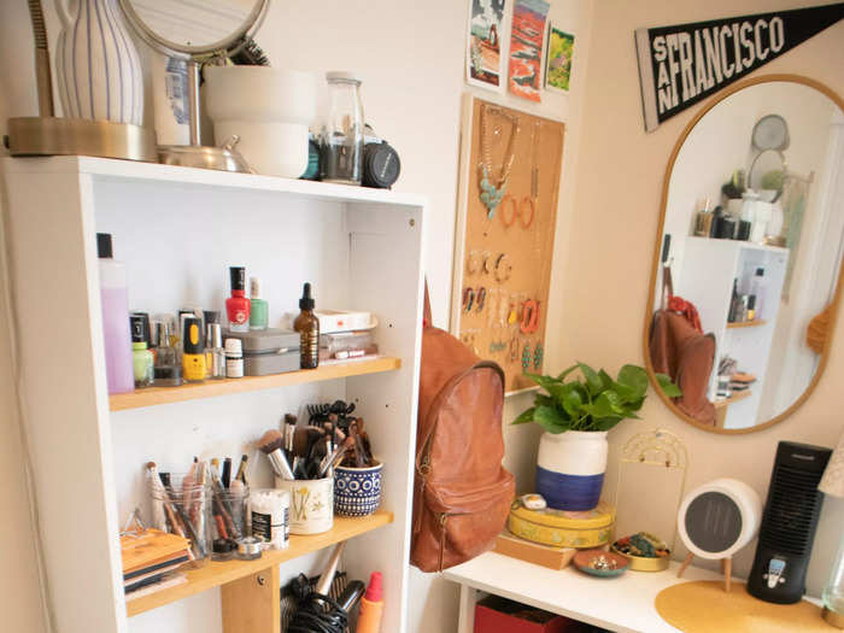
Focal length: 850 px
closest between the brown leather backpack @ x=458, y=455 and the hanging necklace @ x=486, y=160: the brown leather backpack
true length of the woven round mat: 34 centimeters
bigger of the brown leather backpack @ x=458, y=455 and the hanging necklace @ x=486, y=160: the brown leather backpack
